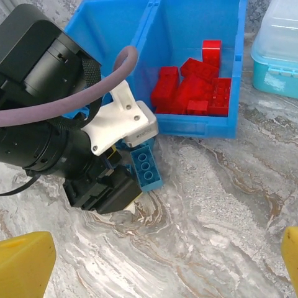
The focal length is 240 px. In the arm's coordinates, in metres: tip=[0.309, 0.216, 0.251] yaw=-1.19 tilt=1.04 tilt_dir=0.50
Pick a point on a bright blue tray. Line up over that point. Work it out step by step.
Bright blue tray: pixel (237, 59)
Where the gripper would land: (207, 285)
Offset right in the picture ≈ 0.072 m
Offset up in the picture ≈ 0.244 m
Picture right, in the arm's axes = (cos(yaw), sin(yaw)) = (cos(-1.19), sin(-1.19)) = (0.372, -0.928)
Picture up, in the arm's axes = (-sin(yaw), cos(yaw)) = (0.928, 0.372)
Move = offset right × picture right + offset up × picture up = 0.072 × (0.372, -0.928) + 0.244 × (0.928, 0.372) = (0.253, 0.024) m
Target = tip + move = (0.309, 0.216) + (0.253, 0.024) = (0.562, 0.240) m
Length of the move = √(0.253² + 0.024²) = 0.254 m
Lined up to begin with (within 0.02 m)? 0.254 ≥ 0.02, so no
